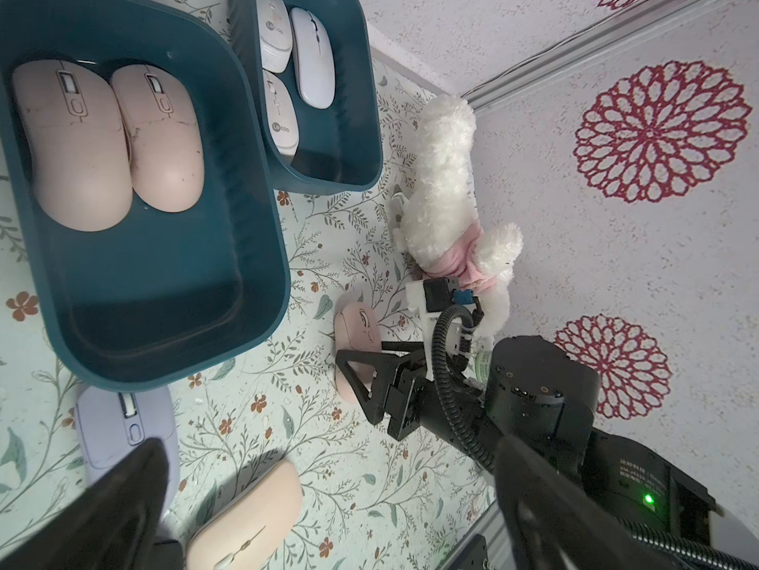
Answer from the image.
Horizontally in the photo, is the path from the white mouse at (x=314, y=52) to the fluffy white plush toy to the right or to the left?

right

Relative to where the fluffy white plush toy is in the frame, is the white mouse up or down?

up

